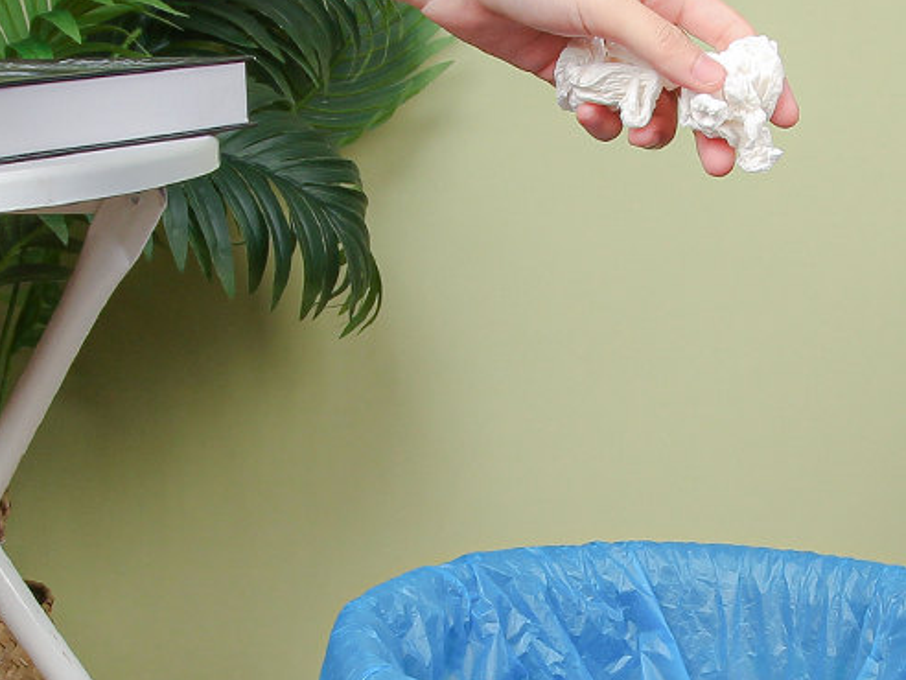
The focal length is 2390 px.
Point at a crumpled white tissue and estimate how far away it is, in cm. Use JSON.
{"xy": [693, 107], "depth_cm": 96.6}
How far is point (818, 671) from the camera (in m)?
1.160
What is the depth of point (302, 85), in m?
1.458
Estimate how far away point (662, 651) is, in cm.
117.5
